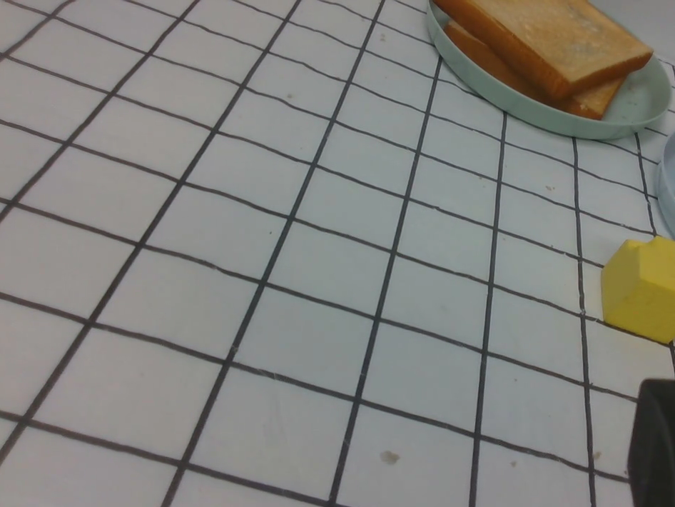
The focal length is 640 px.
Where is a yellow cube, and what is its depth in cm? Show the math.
Pixel: (653, 289)
Endpoints: (637, 334), (672, 240)
Apparent size = √((672 − 637)² + (334 − 240)²) = 100 px
Actual size ≈ 4.7 cm
Distance = focal length × actual size / apparent size = 640 × 4.7 / 100 = 30.1 cm
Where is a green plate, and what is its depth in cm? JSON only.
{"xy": [641, 99], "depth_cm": 47.2}
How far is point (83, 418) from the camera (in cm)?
19.7
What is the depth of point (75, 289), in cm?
22.5
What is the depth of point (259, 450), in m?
0.209
